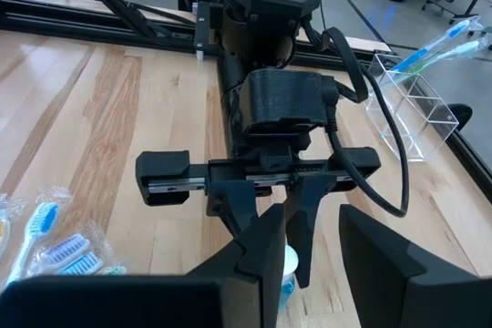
Prompt: What about the blue-bristled brush @ (42, 220), within 5 in of the jaw tips? Write 1 for yes and 0 for no.
Response: 0

